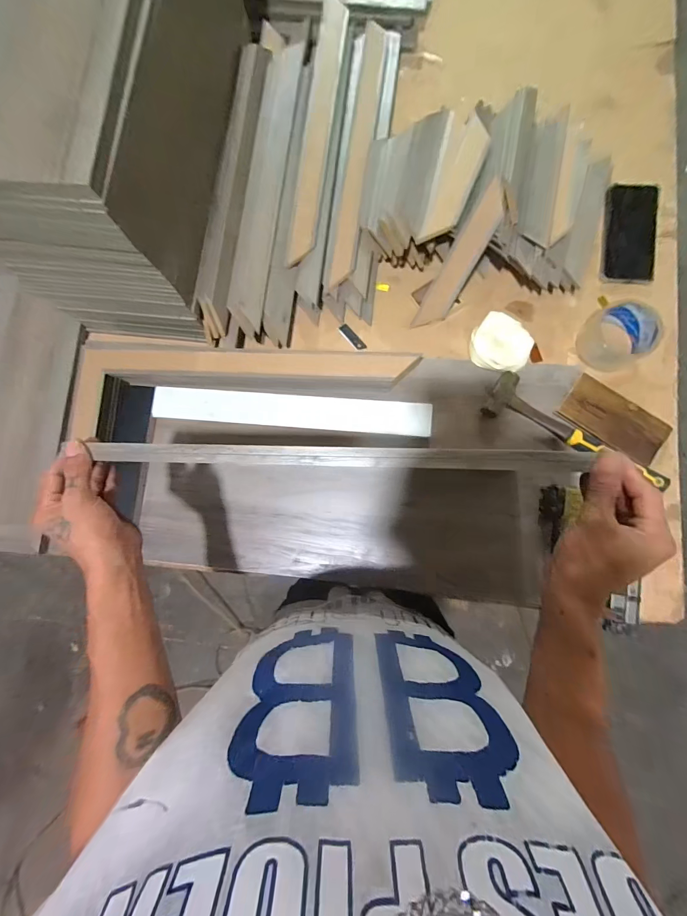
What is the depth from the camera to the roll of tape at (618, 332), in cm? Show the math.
Edge pixels: (577, 335), (661, 335)
True size across the view ~ 13.1 cm
Apparent size = 661 - 577 = 84 px
Focal length ~ 350 px
Distance from the camera = focal length * true size / apparent size = 350 * 13.1 / 84 = 54.6 cm
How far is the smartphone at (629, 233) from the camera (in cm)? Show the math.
Edge pixels: (633, 184), (626, 283)
True size across the view ~ 16.0 cm
Apparent size = sqrt((633 - 626)**2 + (283 - 184)**2) = 99 px
Distance from the camera = focal length * true size / apparent size = 350 * 16.0 / 99 = 56.6 cm
